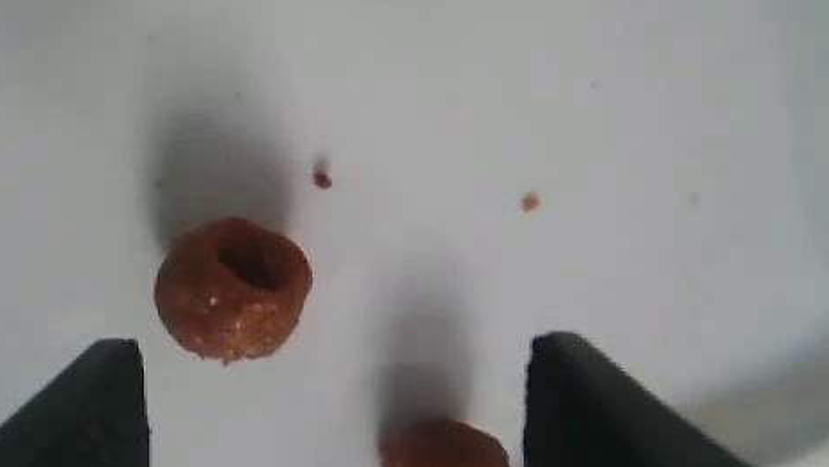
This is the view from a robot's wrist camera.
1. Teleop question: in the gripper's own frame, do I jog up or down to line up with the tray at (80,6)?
Move the gripper up.
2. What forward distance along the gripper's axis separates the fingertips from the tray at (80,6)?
About 49 millimetres, forward only.
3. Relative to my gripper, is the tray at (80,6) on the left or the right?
For the tray at (80,6), it's left.
